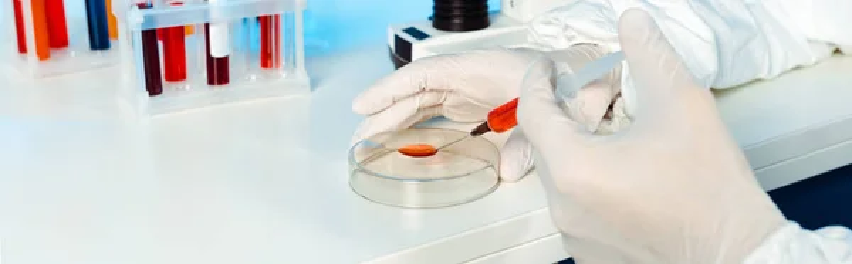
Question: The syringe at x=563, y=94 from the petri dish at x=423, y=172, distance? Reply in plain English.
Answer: It's about 10.1 cm.

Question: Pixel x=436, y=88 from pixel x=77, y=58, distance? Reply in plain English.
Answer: It's about 29.6 cm.

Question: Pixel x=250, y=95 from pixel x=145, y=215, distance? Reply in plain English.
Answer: It's about 19.4 cm.

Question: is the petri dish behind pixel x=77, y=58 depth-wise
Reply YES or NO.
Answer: NO.

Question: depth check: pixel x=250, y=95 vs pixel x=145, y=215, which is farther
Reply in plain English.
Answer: The farther one is pixel x=250, y=95.

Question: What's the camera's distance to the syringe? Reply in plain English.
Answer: It's about 95.5 cm away.

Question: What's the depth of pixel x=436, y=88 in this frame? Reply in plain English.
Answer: Somewhere near 100.1 cm.

